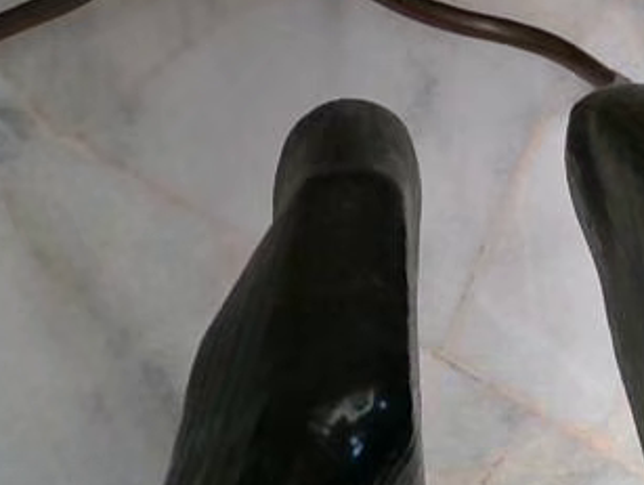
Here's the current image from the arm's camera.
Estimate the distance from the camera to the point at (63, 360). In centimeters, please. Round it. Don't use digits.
Seventy-three centimetres.
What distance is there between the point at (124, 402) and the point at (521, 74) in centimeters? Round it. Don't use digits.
Forty-five centimetres.
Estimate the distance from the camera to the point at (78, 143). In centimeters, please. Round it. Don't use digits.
Seventy-eight centimetres.
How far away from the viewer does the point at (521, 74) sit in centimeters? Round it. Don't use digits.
Seventy-six centimetres.
